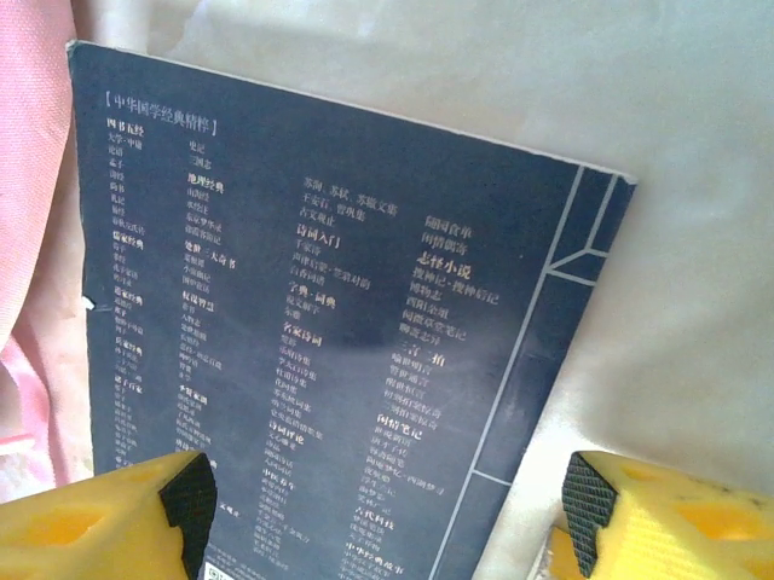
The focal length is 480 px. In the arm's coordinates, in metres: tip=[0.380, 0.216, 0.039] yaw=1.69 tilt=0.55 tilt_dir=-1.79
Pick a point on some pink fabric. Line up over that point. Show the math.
Pink fabric: pixel (36, 27)
Going straight down, the gripper lands at: (428, 431)
Offset right in the picture ≈ -0.101 m
Offset up in the picture ≈ 0.092 m
Picture right, in the arm's axes = (cos(yaw), sin(yaw)) = (cos(1.69), sin(1.69)) = (-0.119, 0.993)
Picture up, in the arm's axes = (-sin(yaw), cos(yaw)) = (-0.993, -0.119)
Move = offset right × picture right + offset up × picture up = -0.101 × (-0.119, 0.993) + 0.092 × (-0.993, -0.119) = (-0.079, -0.111) m
New position = tip + move = (0.380, 0.216) + (-0.079, -0.111) = (0.301, 0.105) m
Distance to move = √((-0.079)² + (-0.111)²) = 0.136 m
Lined up already (within 0.02 m)? 0.136 ≥ 0.02, so no
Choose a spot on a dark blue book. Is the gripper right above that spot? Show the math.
Dark blue book: pixel (340, 293)
Going straight down, the gripper lands at: (428, 431)
Offset right in the picture ≈ -0.020 m
Offset up in the picture ≈ 0.031 m
Picture right, in the arm's axes = (cos(yaw), sin(yaw)) = (cos(1.69), sin(1.69)) = (-0.119, 0.993)
Picture up, in the arm's axes = (-sin(yaw), cos(yaw)) = (-0.993, -0.119)
Move = offset right × picture right + offset up × picture up = -0.020 × (-0.119, 0.993) + 0.031 × (-0.993, -0.119) = (-0.028, -0.024) m
New position = tip + move = (0.380, 0.216) + (-0.028, -0.024) = (0.352, 0.192) m
Distance to move = √((-0.028)² + (-0.024)²) = 0.037 m
Lined up (within 0.02 m)? 0.037 ≥ 0.02, so no
